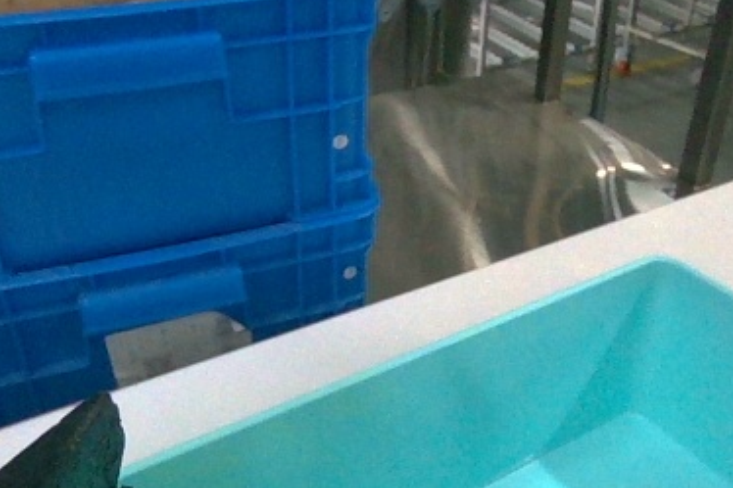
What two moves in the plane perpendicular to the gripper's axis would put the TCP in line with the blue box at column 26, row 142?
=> Left: 20.9 cm, down: 11.7 cm.
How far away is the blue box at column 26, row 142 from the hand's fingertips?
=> Approximately 41.4 cm.
